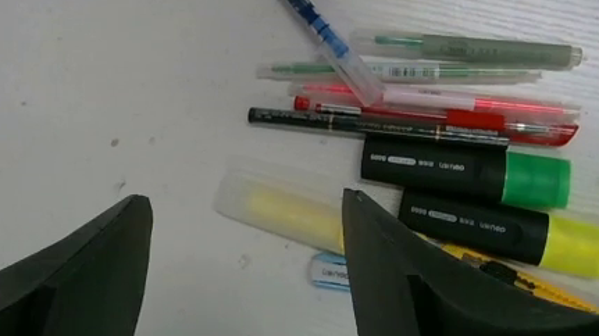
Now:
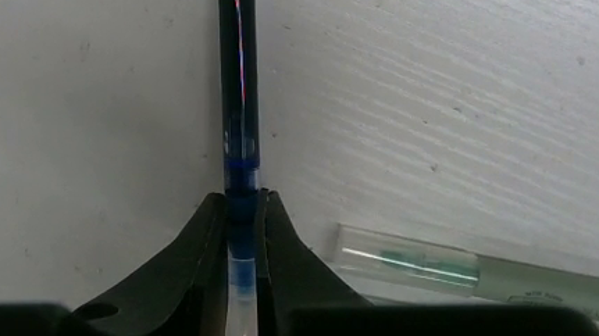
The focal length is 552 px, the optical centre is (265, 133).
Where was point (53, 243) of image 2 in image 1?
[203, 71]
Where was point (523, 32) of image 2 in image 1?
out of view
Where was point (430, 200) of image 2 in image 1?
[387, 10]
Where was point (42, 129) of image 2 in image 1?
[197, 13]
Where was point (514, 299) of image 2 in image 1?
[442, 52]
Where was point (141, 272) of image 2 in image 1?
on the gripper
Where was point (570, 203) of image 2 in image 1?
out of view
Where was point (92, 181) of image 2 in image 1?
[222, 34]
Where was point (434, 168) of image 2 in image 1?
out of view
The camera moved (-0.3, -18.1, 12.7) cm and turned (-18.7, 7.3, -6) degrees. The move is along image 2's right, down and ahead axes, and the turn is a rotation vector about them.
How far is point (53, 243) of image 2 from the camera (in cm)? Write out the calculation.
Match in image 1: (203, 71)
Lens distortion: small
Corrected for the turn = (203, 71) rotated by (18.7, -7.3, 6) degrees = (138, -141)
Parallax in y = -141 - 243 = -384 px
Pixels from centre = -141 - 133 = -274 px
Depth = (focal length * move down - pixels from centre * move ahead) / parallax = (552 * (-18.1) - (-274) * 12.7) / (-384) = (-9991.2 - (-3479.8)) / (-384) = -6511.4 / (-384) = 17.0 cm
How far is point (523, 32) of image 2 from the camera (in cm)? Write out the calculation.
Match in image 1: out of view, so can't triangulate
Depth: about 14.2 cm
